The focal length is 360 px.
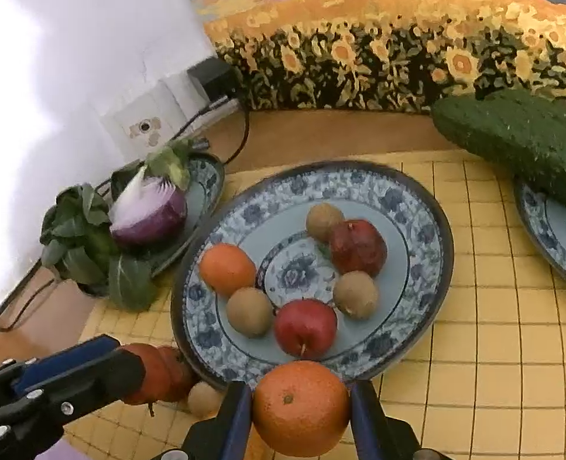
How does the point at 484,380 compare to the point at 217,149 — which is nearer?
the point at 484,380

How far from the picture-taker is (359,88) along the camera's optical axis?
0.333 metres

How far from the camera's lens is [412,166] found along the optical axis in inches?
10.23

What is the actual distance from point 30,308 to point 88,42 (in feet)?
1.077

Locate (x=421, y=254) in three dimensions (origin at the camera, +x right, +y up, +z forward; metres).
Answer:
(0.078, -0.012, 0.193)

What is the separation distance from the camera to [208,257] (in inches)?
8.51

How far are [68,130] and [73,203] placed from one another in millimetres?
187

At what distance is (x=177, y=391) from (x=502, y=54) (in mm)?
328

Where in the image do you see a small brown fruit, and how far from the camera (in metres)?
(204,397), 0.168 metres

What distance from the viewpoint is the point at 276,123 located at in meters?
0.400

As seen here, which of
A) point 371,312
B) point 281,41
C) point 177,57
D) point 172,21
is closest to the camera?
point 371,312

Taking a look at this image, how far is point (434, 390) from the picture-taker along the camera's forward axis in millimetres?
147

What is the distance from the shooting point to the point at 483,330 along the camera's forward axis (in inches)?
6.18

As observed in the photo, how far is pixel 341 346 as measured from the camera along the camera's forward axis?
17.5 cm

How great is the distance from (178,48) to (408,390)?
42.8cm

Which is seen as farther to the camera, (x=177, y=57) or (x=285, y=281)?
(x=177, y=57)

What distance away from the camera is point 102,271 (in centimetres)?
27.3

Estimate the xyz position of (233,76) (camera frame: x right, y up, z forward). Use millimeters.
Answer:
(-54, 170, 367)
